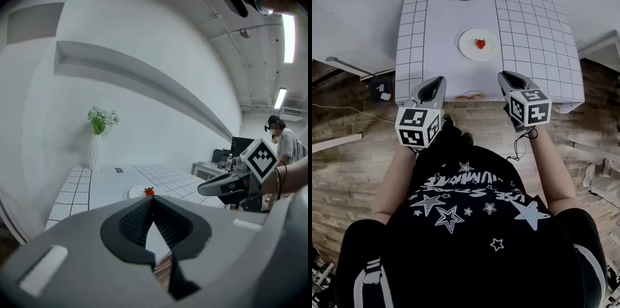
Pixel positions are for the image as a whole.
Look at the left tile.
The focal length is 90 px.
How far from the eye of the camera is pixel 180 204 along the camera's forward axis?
83 millimetres

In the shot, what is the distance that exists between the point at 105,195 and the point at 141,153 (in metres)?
0.41

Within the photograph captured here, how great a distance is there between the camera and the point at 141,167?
2.098 feet

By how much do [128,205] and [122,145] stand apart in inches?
21.24

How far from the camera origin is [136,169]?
58.6 cm

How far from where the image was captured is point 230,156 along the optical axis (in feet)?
2.42

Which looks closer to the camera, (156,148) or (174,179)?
(174,179)

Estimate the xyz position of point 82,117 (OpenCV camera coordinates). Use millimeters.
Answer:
(-398, -203, 411)

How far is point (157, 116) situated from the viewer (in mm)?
650

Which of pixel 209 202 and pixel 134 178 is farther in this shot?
pixel 134 178

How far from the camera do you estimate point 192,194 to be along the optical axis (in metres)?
0.41

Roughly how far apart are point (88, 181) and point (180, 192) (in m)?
0.43

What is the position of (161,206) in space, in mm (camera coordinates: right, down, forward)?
(8, 54, 87)

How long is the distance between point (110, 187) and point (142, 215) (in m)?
0.33

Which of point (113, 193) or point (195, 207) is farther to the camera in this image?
point (113, 193)

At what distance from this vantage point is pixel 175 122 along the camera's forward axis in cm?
75.2

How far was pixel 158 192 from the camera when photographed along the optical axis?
1.260 feet

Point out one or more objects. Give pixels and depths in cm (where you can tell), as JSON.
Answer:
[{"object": "person", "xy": [285, 141]}, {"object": "strawberry", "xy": [149, 192], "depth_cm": 34.7}]
